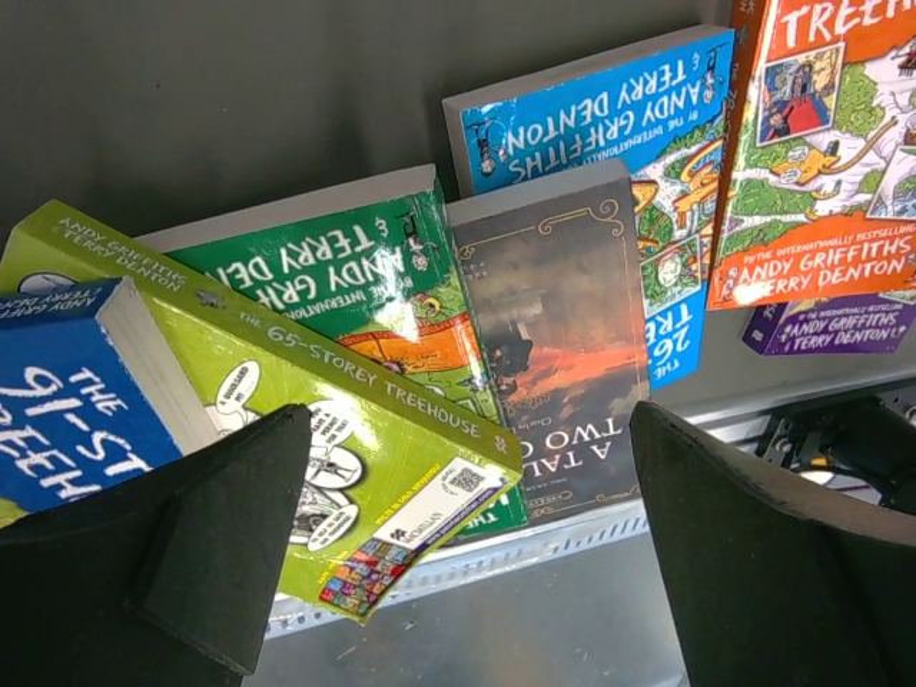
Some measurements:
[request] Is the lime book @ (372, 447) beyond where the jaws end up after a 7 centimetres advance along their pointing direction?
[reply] no
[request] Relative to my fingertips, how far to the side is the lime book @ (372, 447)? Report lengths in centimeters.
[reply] left: 3.8 centimetres
